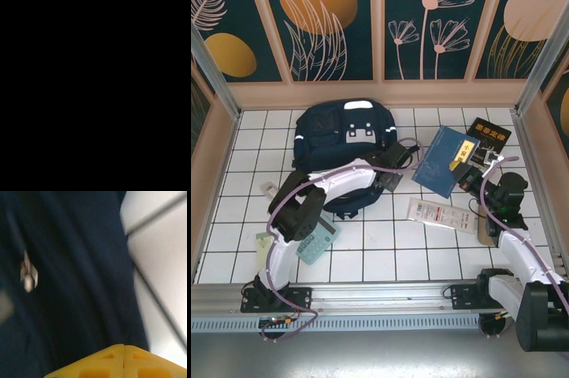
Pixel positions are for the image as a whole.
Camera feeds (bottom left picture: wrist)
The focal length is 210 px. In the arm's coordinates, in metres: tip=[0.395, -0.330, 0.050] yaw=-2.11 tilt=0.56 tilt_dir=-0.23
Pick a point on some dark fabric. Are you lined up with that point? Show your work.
Dark fabric: pixel (59, 257)
Going straight down, the gripper lands at: (129, 346)
Offset right in the picture ≈ -0.034 m
Offset up in the picture ≈ 0.046 m
Picture right, in the arm's axes = (cos(yaw), sin(yaw)) = (cos(-2.11), sin(-2.11)) = (-0.513, -0.858)
Picture up, in the arm's axes = (-sin(yaw), cos(yaw)) = (0.858, -0.513)
Move = offset right × picture right + offset up × picture up = -0.034 × (-0.513, -0.858) + 0.046 × (0.858, -0.513) = (0.057, 0.006) m
Target = tip + move = (0.395, -0.330) + (0.057, 0.006) = (0.452, -0.324) m
Distance to move = √(0.057² + 0.006²) = 0.057 m
Lined up (within 0.02 m)? 0.057 ≥ 0.02, so no
